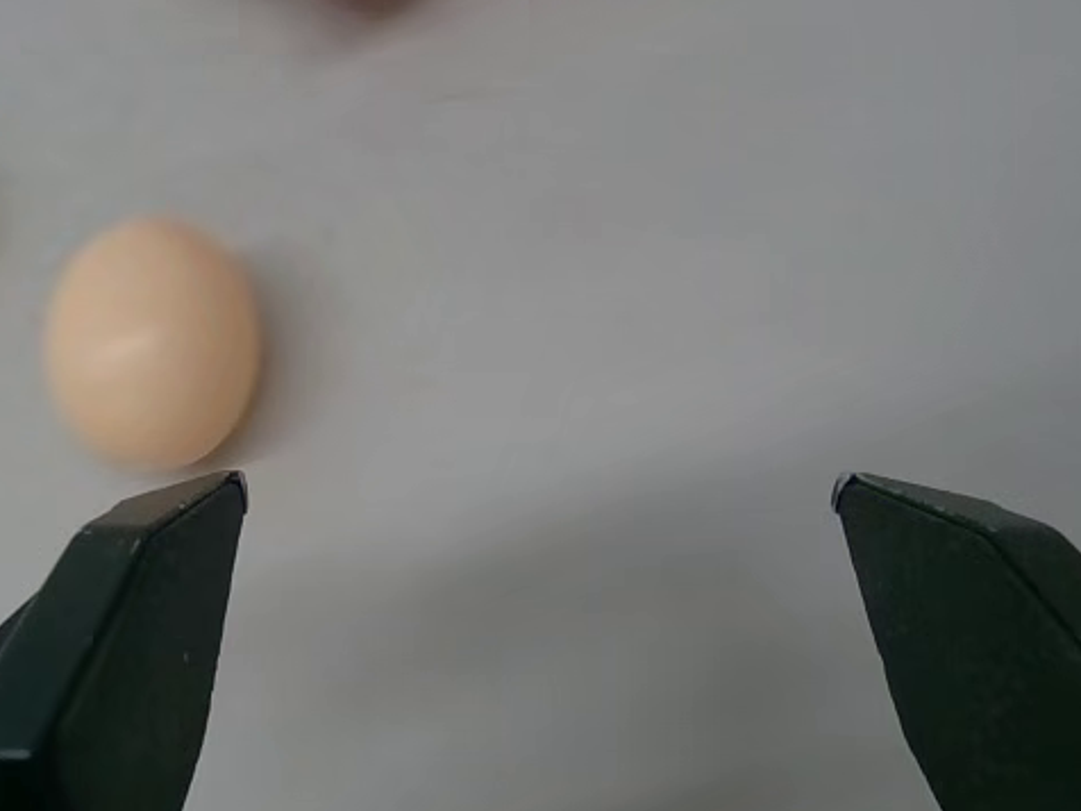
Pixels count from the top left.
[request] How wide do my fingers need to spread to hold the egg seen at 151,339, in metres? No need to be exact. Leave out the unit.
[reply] 0.04
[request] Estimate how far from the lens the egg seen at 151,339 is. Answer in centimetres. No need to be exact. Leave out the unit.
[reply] 15
